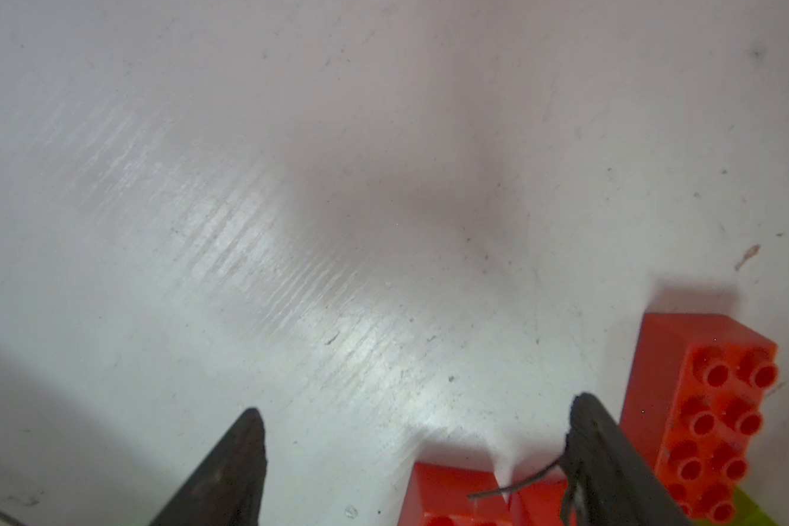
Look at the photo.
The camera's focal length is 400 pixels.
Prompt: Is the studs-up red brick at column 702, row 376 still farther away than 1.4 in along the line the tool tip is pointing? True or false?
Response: false

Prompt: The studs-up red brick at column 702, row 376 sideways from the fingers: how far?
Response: right 99 mm

